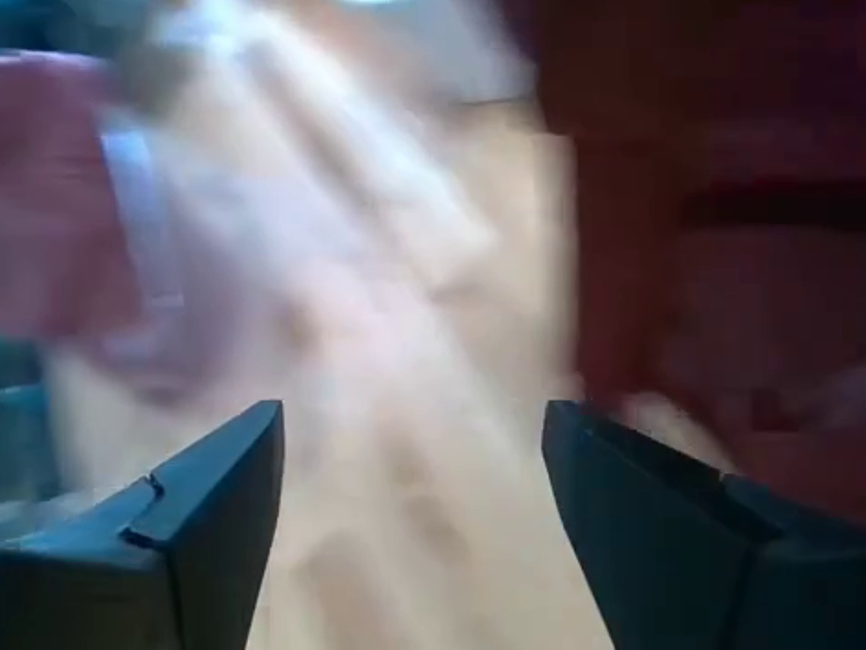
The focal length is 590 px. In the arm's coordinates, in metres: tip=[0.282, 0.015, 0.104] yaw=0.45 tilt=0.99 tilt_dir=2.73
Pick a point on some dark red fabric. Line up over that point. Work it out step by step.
Dark red fabric: at (743, 265)
Where the gripper would land: (657, 461)
Offset right in the image ≈ 0.035 m
Offset up in the image ≈ 0.055 m
Image right, in the arm's axes = (cos(yaw), sin(yaw)) = (cos(0.45), sin(0.45)) = (0.900, 0.435)
Image up, in the arm's axes = (-sin(yaw), cos(yaw)) = (-0.435, 0.900)
Move = offset right × image right + offset up × image up = 0.035 × (0.900, 0.435) + 0.055 × (-0.435, 0.900) = (0.008, 0.065) m
New position = tip + move = (0.282, 0.015) + (0.008, 0.065) = (0.290, 0.080) m
Length of the move = √(0.008² + 0.065²) = 0.065 m
Lined up already (within 0.02 m)? 0.065 ≥ 0.02, so no
